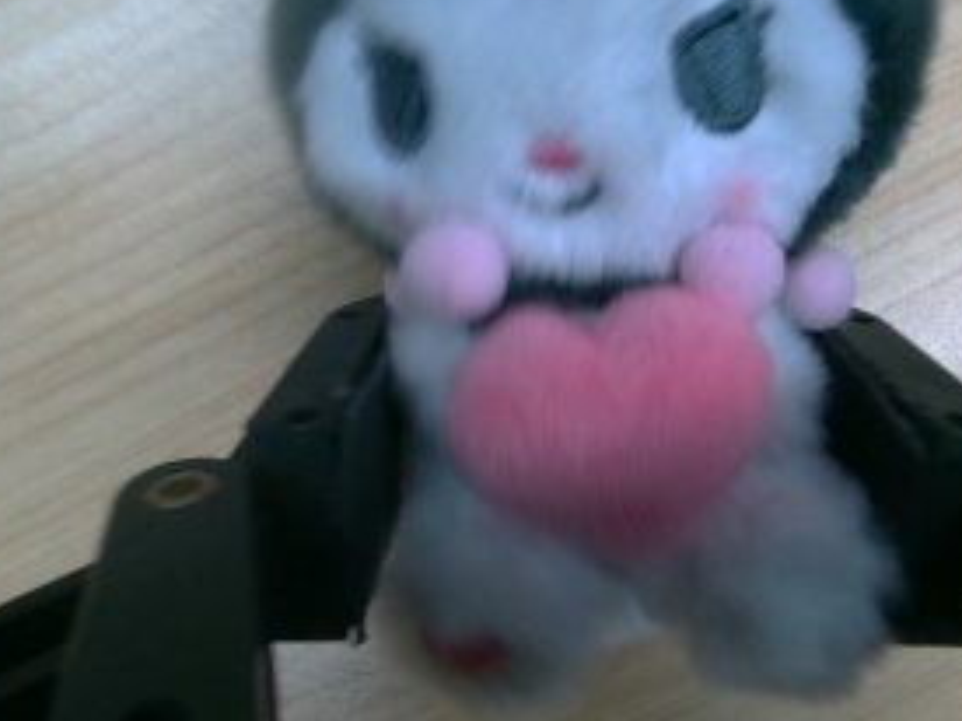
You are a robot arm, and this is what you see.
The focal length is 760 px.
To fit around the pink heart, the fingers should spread 25 mm.
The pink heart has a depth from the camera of 61 mm.
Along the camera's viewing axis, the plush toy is 74 mm out.
